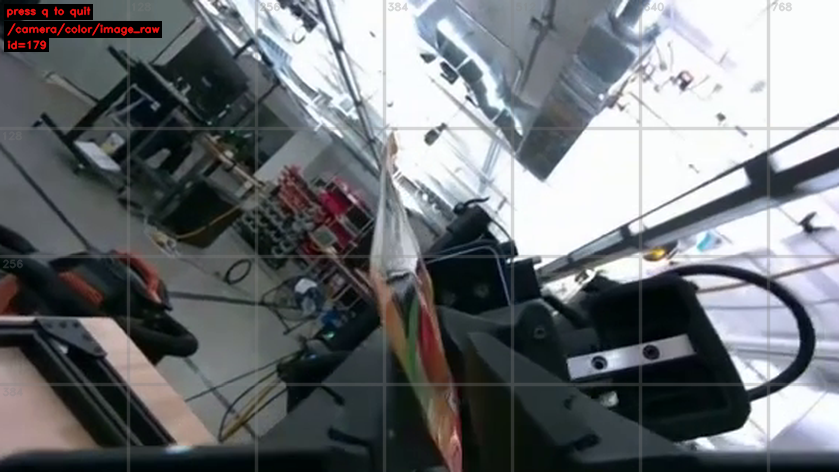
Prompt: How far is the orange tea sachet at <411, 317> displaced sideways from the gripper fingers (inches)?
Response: left by 0.3

